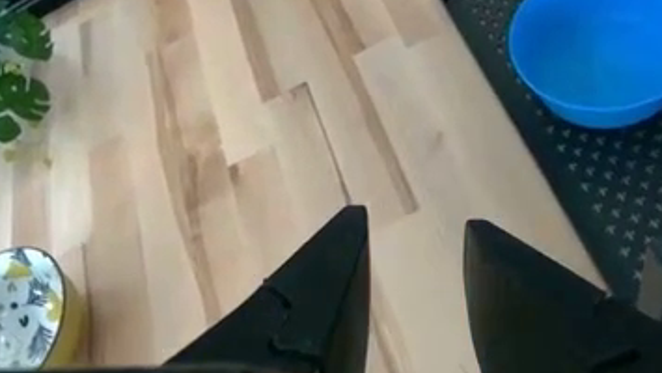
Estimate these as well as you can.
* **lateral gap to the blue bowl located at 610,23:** right: 164 mm
